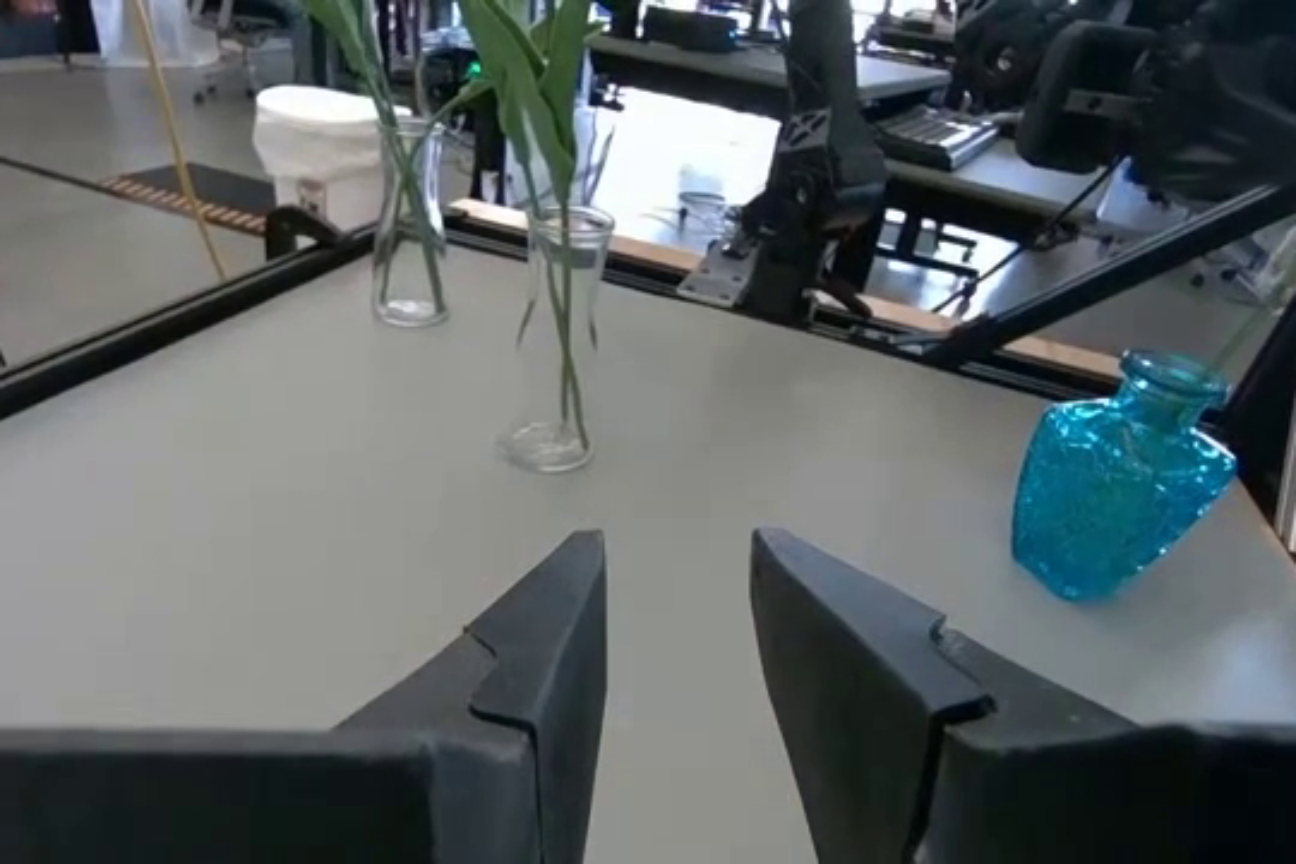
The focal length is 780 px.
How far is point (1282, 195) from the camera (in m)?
0.496
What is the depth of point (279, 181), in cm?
231.7
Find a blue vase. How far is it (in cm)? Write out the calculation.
Pixel: (1126, 471)
Opposite edges: (1020, 562), (1215, 377)
Apparent size = sqrt((1215 - 1020)**2 + (562 - 377)**2) = 269 px
Real size ~ 12.8 cm
Distance = focal length * real size / apparent size = 780 * 12.8 / 269 = 37.1 cm
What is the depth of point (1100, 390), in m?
0.626
